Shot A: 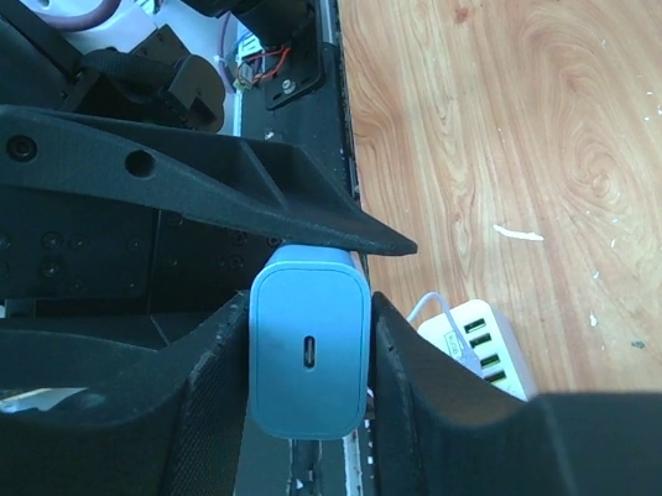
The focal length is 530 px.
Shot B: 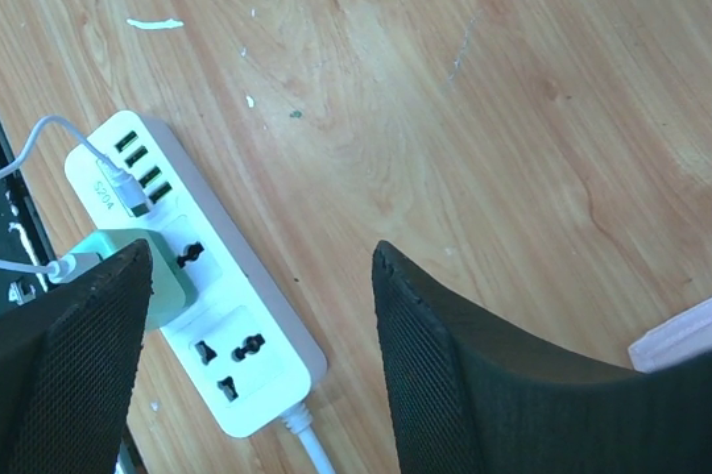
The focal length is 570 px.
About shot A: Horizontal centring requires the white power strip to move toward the left.
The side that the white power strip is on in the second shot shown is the left.
